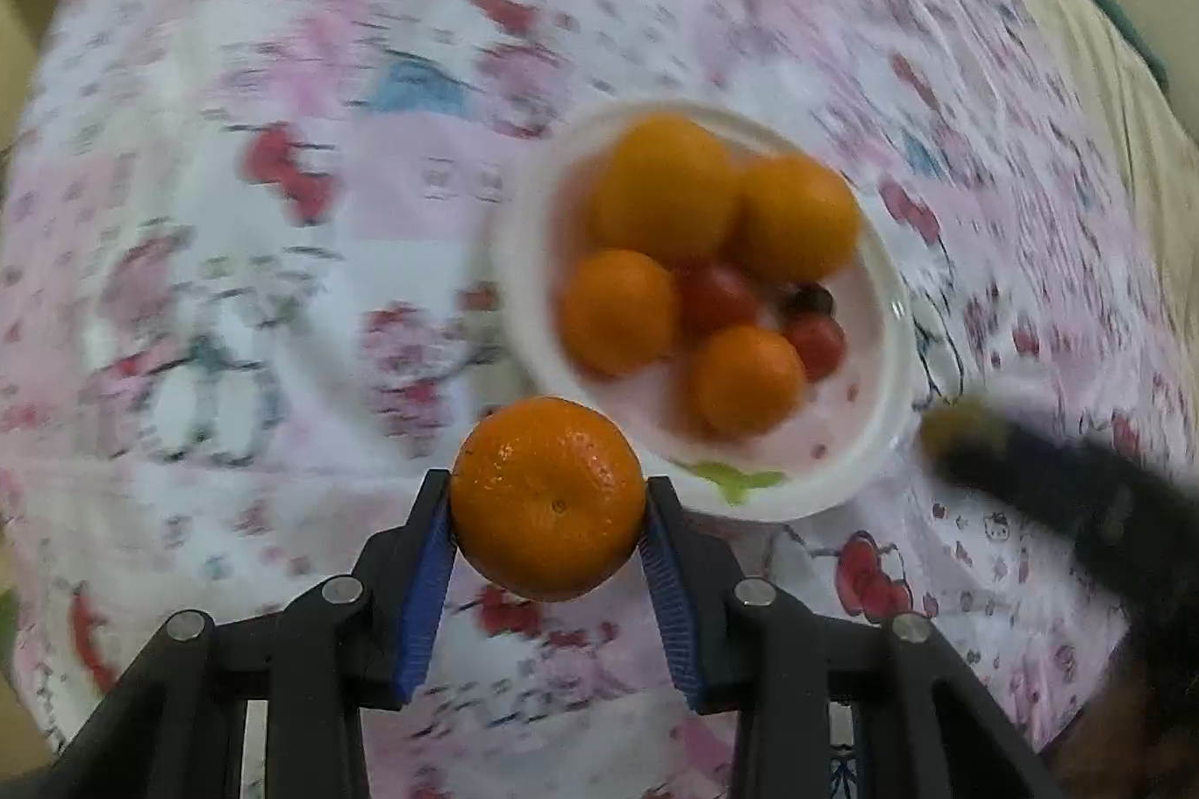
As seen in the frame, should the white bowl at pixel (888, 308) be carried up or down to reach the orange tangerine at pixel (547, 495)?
Down
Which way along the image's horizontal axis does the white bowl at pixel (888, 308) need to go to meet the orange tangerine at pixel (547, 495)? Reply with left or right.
Left
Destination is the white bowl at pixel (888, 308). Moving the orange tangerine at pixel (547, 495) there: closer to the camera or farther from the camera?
Farther
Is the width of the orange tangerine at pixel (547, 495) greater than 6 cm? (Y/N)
N
